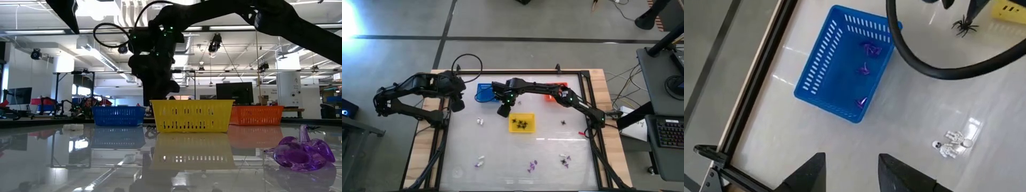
**Question:** Tell me how far the end effector's fingertips are from the white trinket near (949, 153).
**Answer:** Around 10.5 inches.

**Question:** Checking: how far is the blue basket near (847, 60) from my camera right now?
**Answer:** Around 15.2 inches.

